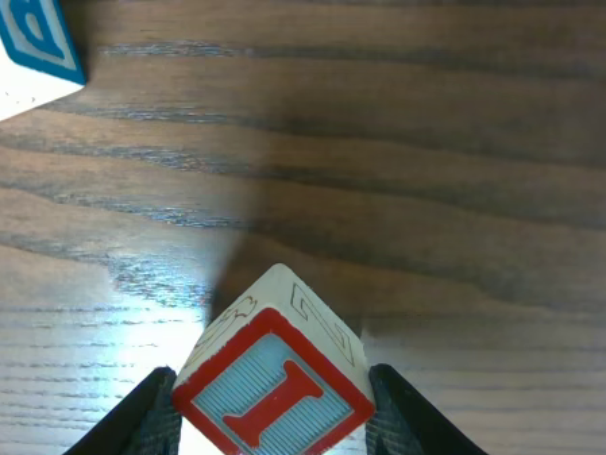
Q: Check the wrist cam and decide if the hand goes up or down to aim at the block at (271, 385).
A: Go up.
Q: Give the depth of the block at (271, 385) relative to the camera. (Unit: inches)
A: Its depth is about 3.2 inches.
